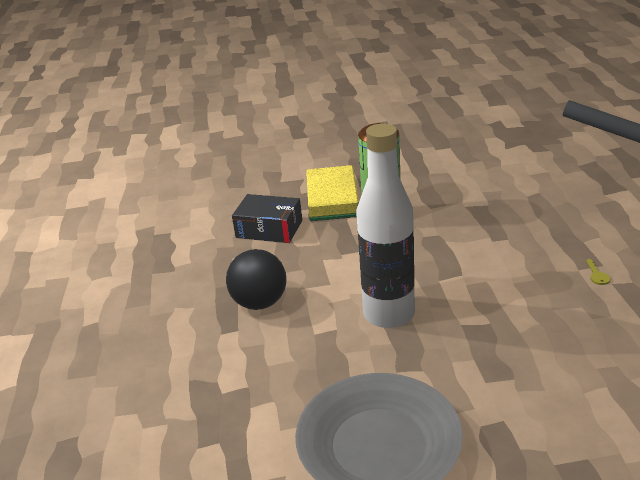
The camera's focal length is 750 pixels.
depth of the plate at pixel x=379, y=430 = 723 mm.
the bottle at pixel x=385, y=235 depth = 782 mm.
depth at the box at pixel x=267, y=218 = 997 mm.
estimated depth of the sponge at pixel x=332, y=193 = 1059 mm.
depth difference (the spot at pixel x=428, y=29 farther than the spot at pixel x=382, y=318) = 826 mm.
